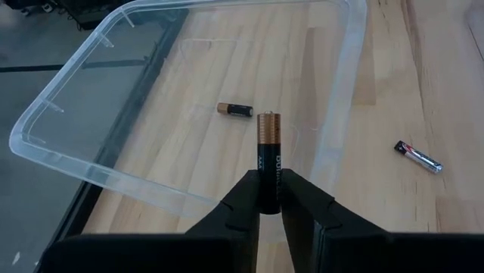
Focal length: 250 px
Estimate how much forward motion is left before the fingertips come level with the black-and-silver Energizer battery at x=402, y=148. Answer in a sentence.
Looking down the gripper's axis, the fingertips are behind the black-and-silver Energizer battery at x=402, y=148 by 0.137 meters.

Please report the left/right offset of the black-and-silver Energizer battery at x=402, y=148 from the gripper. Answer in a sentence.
Lining my fingers up with the black-and-silver Energizer battery at x=402, y=148 takes a sideways move of 0.154 meters to the right.

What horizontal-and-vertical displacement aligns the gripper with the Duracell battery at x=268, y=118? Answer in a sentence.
The in-plane displacement between the gripper axis and the Duracell battery at x=268, y=118 amounts to 0.000 meters to the right and 0.028 meters up.

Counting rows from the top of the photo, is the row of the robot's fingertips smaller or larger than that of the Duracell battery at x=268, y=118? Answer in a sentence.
The row number is larger for the robot's fingertips.

